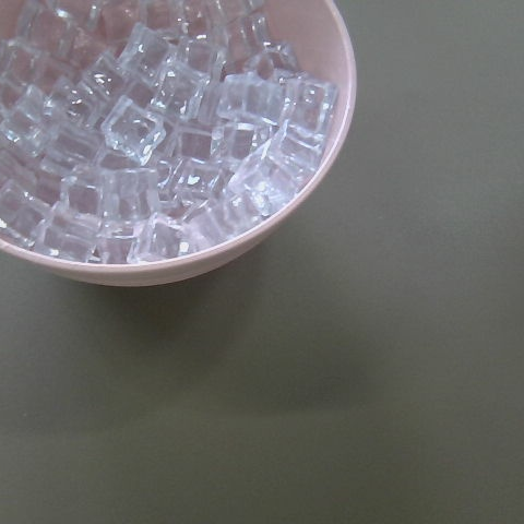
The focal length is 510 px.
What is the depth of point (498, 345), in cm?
28.9
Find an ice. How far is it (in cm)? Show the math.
Position in the image: (133, 130)
Edges: (108, 116), (158, 145)
Size in pixels = sqrt((158 - 108)^2 + (145 - 116)^2) = 58 px
Physical size ≈ 2.9 cm
Depth = focal length * physical size / size in pixels = 510 * 2.9 / 58 = 25.5 cm
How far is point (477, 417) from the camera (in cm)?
27.4
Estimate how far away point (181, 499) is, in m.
0.25
